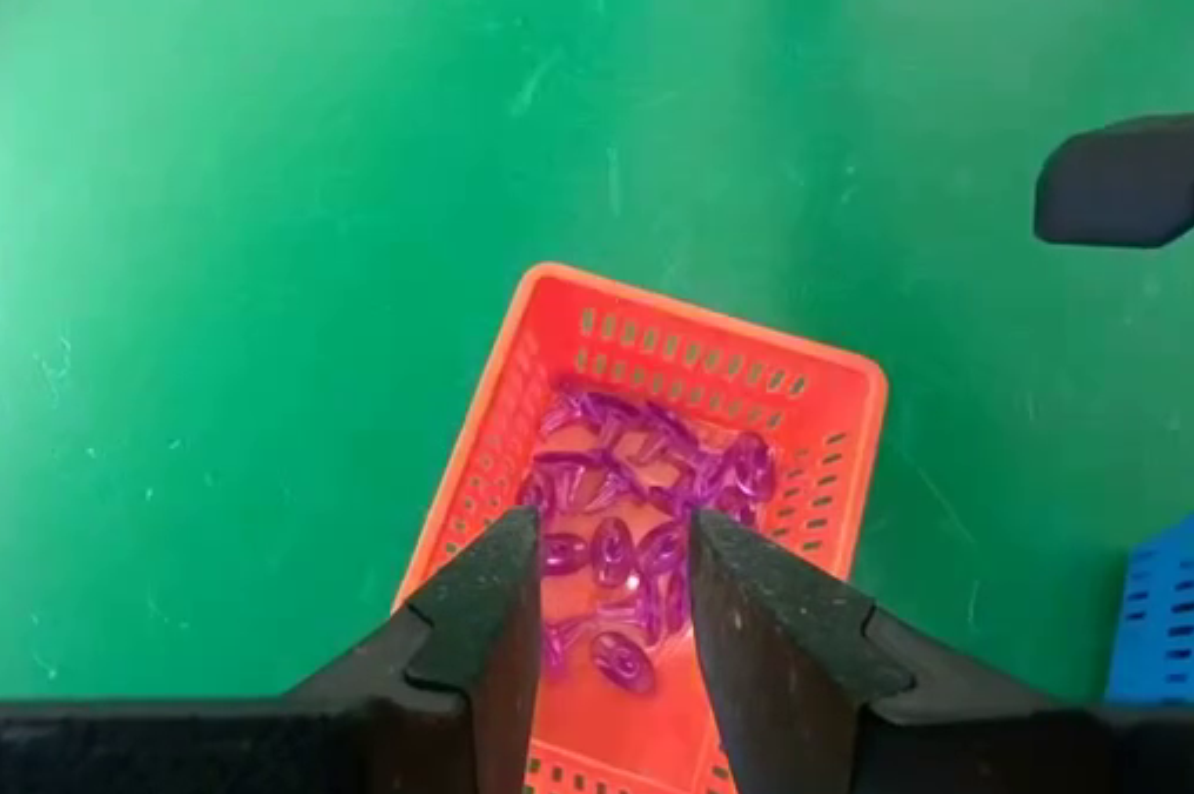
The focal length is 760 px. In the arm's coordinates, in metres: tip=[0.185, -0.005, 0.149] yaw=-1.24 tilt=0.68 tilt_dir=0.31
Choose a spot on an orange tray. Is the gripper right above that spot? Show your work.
Orange tray: pixel (626, 764)
Where the gripper would land: (571, 617)
Error right in the image ≈ 0.017 m
Error up in the image ≈ -0.045 m
Image right, in the arm's axes = (cos(yaw), sin(yaw)) = (cos(-1.24), sin(-1.24)) = (0.325, -0.946)
Image up, in the arm's axes = (-sin(yaw), cos(yaw)) = (0.946, 0.325)
Move = error right · image right + error up · image up = 0.017 · (0.325, -0.946) + (-0.045) · (0.946, 0.325) = (-0.037, -0.031) m
New position = tip + move = (0.185, -0.005) + (-0.037, -0.031) = (0.148, -0.036) m
Length of the move = √((-0.037)² + (-0.031)²) = 0.048 m
Lined up (within 0.02 m)? 0.048 ≥ 0.02, so no
